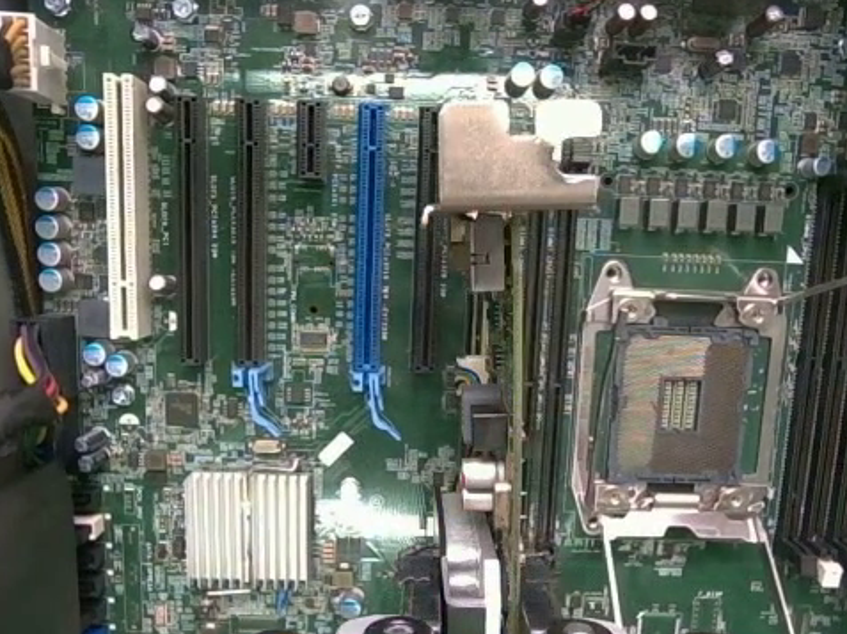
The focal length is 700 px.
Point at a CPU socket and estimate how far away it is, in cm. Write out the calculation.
Location: (679, 366)
Edges: (672, 528), (683, 292)
Apparent size = √((683 − 672)² + (528 − 292)²) = 236 px
Actual size ≈ 8.6 cm
Depth = focal length × actual size / apparent size = 700 × 8.6 / 236 = 25.5 cm
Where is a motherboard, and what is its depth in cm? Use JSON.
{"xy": [400, 251], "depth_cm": 24.7}
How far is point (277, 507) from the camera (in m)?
0.252
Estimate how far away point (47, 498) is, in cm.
21.8
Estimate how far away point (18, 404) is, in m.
0.192
